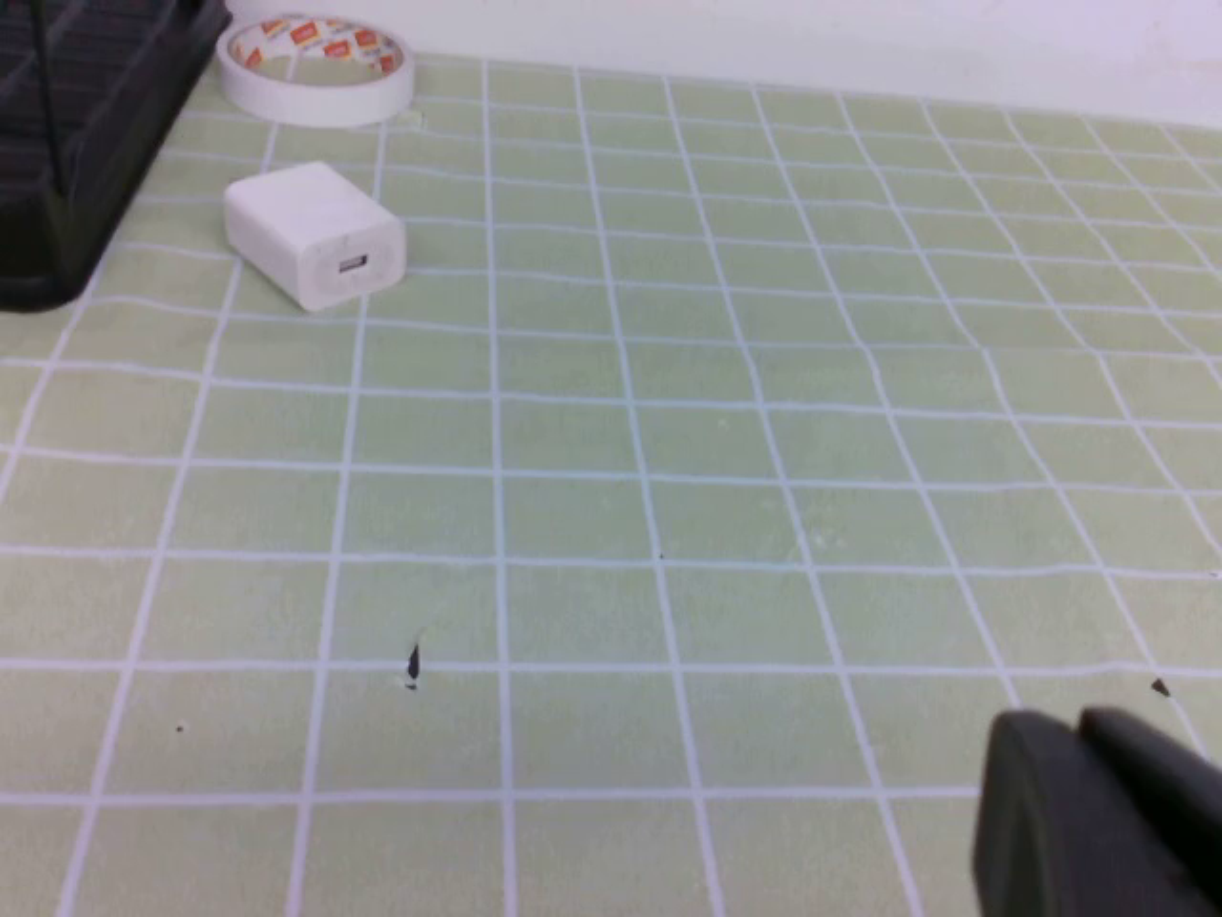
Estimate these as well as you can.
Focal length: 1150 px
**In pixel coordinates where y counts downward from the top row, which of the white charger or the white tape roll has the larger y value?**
The white charger.

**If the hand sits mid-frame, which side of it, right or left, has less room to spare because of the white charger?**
Left.

